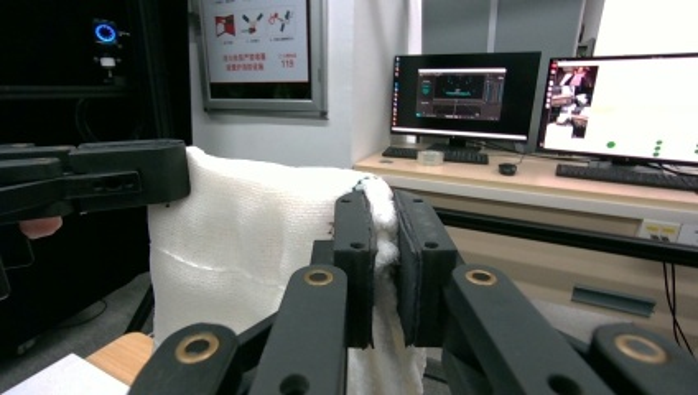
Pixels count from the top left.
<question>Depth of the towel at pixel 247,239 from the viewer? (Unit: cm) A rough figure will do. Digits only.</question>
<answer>15</answer>
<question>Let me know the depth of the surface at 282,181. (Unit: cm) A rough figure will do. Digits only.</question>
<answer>14</answer>
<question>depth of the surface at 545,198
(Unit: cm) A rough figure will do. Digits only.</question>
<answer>111</answer>
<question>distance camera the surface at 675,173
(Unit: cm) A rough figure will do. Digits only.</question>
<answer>119</answer>
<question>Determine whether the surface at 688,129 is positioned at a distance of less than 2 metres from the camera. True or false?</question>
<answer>True.</answer>
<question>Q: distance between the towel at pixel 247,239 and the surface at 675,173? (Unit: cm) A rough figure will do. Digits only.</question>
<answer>155</answer>
